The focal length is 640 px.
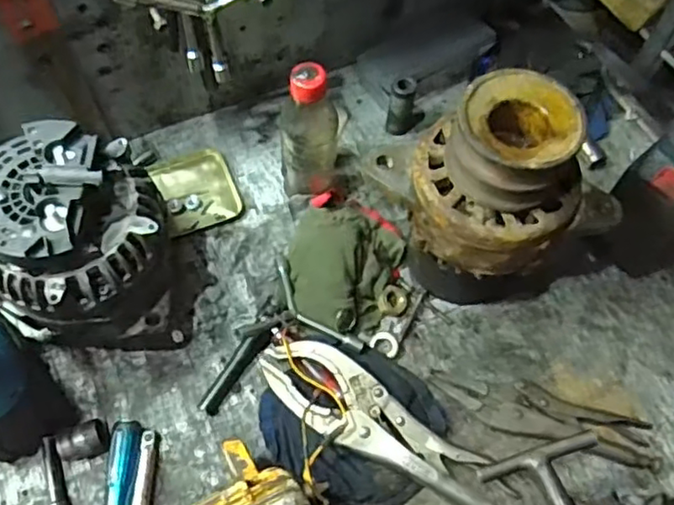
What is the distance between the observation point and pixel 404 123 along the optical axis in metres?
0.761

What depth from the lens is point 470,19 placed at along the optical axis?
76.7 centimetres

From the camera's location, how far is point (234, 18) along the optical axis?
2.183 ft

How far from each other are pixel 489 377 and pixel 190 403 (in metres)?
0.288

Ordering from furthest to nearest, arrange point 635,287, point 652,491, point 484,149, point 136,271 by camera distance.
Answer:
point 635,287 > point 652,491 > point 136,271 > point 484,149

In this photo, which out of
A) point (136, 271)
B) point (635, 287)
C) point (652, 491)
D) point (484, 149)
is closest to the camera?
point (484, 149)

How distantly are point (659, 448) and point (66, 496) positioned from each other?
1.778 feet

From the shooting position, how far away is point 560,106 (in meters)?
0.493

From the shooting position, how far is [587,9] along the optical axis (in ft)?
5.419

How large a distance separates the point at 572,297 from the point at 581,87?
0.844 feet

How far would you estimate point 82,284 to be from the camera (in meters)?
0.491

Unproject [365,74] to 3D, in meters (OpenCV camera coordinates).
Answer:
(0.034, -0.216, 0.787)

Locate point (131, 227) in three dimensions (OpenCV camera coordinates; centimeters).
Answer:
(-16.7, -2.0, 51.0)

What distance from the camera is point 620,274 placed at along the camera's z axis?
688mm

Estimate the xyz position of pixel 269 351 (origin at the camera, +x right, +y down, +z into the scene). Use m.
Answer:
(-0.062, 0.091, 0.578)

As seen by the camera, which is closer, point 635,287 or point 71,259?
point 71,259

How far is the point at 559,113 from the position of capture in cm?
49.3

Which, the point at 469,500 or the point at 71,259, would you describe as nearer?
the point at 71,259

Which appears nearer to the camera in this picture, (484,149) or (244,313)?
(484,149)

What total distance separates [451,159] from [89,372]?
1.291ft

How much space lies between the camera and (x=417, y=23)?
2.464 feet

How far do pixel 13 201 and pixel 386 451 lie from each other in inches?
14.57

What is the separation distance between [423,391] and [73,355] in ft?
1.126
